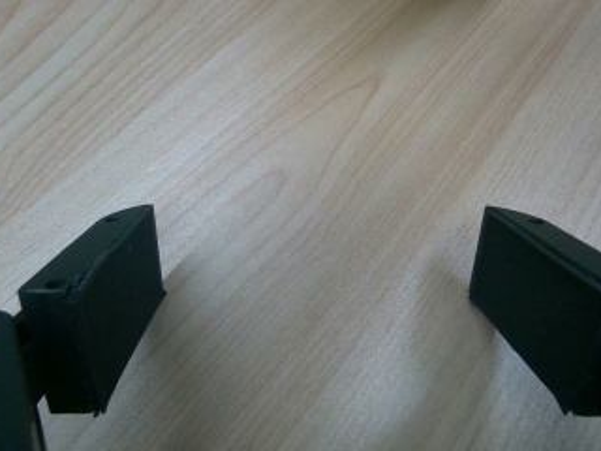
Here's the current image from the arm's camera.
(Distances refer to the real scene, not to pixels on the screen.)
**Now find how far the spot at column 352, row 357 is from the spot at column 476, row 265.**
Around 1.5 inches.

**Guess how far the spot at column 166, row 106 is from the lens.**
Looks like 5.0 inches.

**In this image, is the spot at column 425, row 79 over 10 inches away from the camera?**
No

